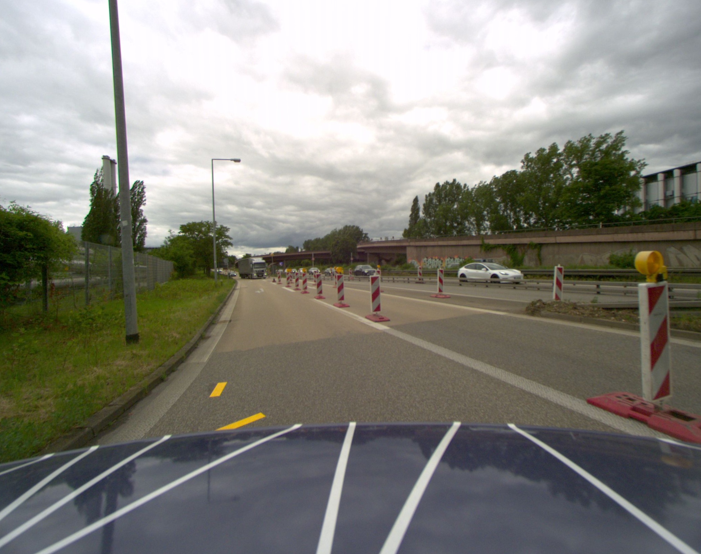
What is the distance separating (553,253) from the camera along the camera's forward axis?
31.3 metres

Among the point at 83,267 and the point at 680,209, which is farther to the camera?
the point at 680,209

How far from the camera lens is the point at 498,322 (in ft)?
29.2

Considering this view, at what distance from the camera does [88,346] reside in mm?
6626

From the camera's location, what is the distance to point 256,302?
53.8ft

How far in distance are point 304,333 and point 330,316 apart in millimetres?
2583

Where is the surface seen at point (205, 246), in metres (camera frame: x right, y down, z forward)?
(-25.09, -5.31, 53.75)

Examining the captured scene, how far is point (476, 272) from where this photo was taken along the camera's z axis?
66.5ft

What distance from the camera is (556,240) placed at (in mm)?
30571

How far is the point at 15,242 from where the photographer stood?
7.20 meters

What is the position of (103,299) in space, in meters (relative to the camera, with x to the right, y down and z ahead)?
(-10.00, 0.88, 12.68)

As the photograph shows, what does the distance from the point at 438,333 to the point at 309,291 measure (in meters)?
14.3

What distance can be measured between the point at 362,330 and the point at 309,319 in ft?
6.97

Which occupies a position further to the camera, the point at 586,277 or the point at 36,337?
the point at 586,277

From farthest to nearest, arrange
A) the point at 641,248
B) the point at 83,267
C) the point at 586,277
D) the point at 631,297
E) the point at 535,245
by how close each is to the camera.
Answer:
the point at 535,245 > the point at 641,248 > the point at 586,277 > the point at 631,297 > the point at 83,267

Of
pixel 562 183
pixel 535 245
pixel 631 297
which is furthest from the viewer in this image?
pixel 562 183

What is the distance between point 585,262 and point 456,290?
689 inches

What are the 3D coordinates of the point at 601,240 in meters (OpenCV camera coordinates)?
(21.96, -3.21, 26.69)

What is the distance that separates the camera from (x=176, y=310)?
13.0m

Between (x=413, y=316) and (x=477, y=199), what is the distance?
60.6 metres

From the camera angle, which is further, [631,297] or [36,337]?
[631,297]

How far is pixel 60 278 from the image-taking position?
849cm

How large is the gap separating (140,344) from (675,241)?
106 feet
